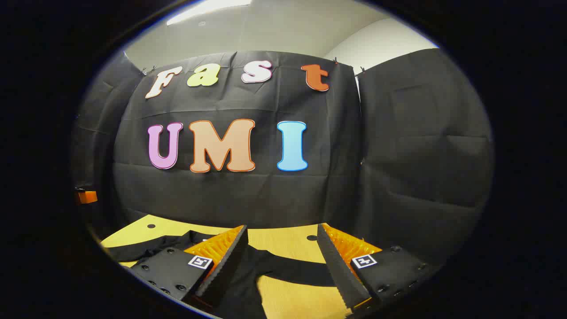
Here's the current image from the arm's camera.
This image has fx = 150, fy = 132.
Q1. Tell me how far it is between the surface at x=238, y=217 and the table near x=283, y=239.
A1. About 279 millimetres.

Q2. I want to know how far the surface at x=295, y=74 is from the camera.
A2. The camera is 745 millimetres from the surface at x=295, y=74.

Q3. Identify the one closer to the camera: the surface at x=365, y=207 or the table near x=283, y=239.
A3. The table near x=283, y=239 is closer.

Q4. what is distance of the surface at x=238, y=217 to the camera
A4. Looks like 736 millimetres.

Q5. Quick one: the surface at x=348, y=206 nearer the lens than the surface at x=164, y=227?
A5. No

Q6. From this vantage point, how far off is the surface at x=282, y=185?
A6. That's 767 millimetres.

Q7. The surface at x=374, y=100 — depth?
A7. Estimated at 753 millimetres.

